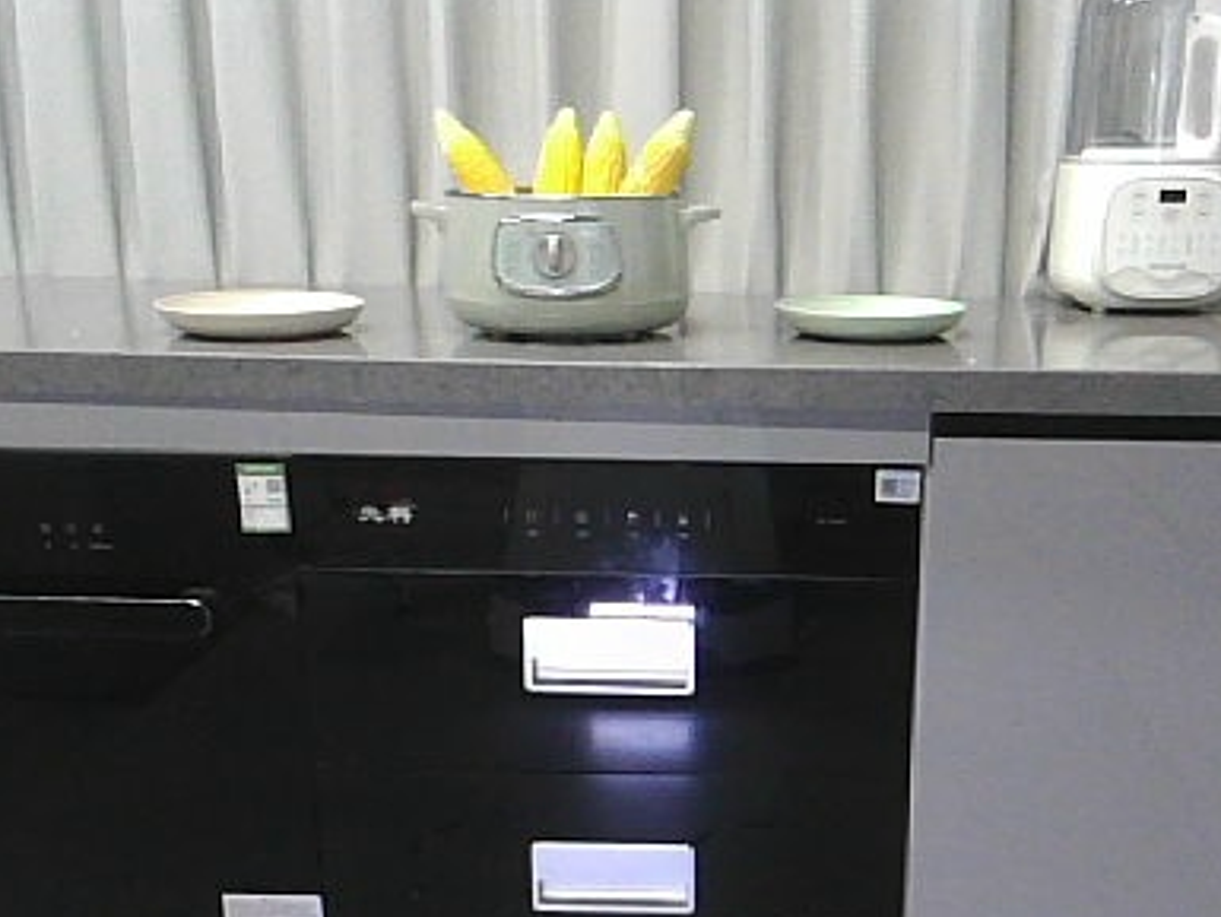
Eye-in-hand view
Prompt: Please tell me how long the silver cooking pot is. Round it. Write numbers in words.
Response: twenty-four centimetres

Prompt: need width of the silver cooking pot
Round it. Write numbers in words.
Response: twelve centimetres

